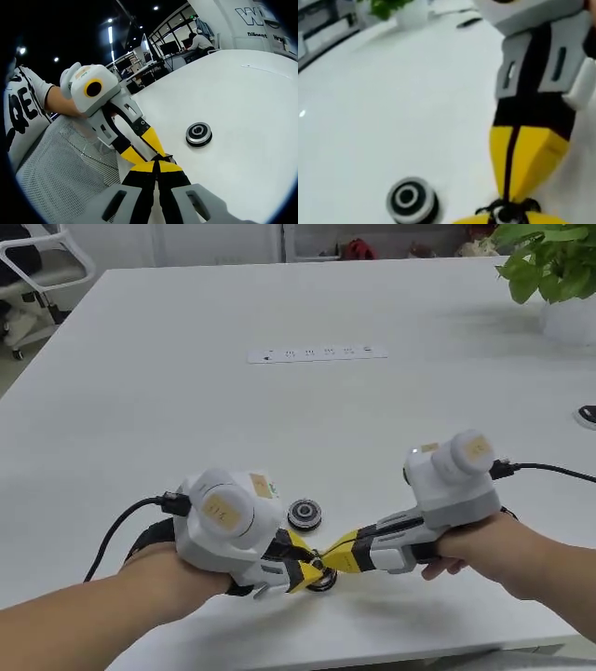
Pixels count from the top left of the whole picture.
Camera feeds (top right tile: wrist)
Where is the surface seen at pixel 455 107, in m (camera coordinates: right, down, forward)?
(0.011, -0.006, 0.254)

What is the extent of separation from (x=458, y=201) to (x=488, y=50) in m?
0.32

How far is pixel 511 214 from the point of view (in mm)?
112

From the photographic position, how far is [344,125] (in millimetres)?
290

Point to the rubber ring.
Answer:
(504, 205)

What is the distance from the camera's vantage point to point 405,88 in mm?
329

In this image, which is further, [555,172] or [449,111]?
[449,111]

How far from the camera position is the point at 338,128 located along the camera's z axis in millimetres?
290

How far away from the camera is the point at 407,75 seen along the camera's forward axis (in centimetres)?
36.7

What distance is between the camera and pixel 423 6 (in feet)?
2.34

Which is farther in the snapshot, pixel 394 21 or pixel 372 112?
pixel 394 21

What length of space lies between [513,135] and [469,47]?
1.111 feet

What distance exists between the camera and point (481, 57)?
36.1 centimetres

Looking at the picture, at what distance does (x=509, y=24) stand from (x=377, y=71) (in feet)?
1.19

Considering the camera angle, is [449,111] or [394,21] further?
[394,21]

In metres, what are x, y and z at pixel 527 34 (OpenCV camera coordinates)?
(0.061, -0.063, 0.140)

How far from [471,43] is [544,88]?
1.194ft
